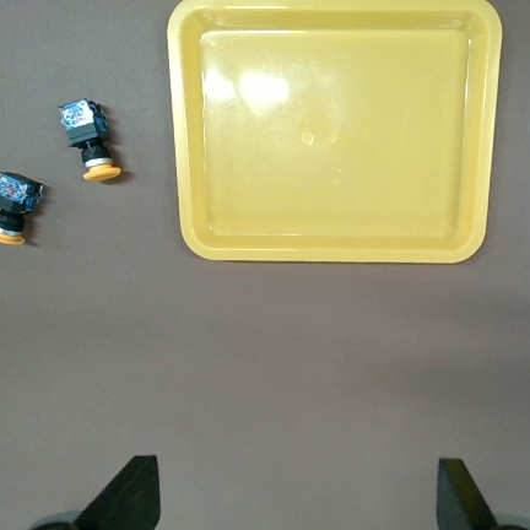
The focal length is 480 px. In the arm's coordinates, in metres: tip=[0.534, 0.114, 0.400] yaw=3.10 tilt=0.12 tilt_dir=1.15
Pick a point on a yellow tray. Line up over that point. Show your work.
Yellow tray: at (335, 119)
Where the gripper would land: (336, 270)
Offset right in the image ≈ 0.000 m
Offset up in the image ≈ 0.168 m
Image right, in the arm's axes = (cos(yaw), sin(yaw)) = (cos(3.10), sin(3.10)) = (-0.999, 0.042)
Image up, in the arm's axes = (-sin(yaw), cos(yaw)) = (-0.042, -0.999)
Move = offset right × image right + offset up × image up = 0.000 × (-0.999, 0.042) + 0.168 × (-0.042, -0.999) = (-0.007, -0.168) m
New position = tip + move = (0.534, 0.114) + (-0.007, -0.168) = (0.527, -0.054) m
Length of the move = √((-0.007)² + (-0.168)²) = 0.168 m
Lined up to begin with (within 0.02 m)? 0.168 ≥ 0.02, so no
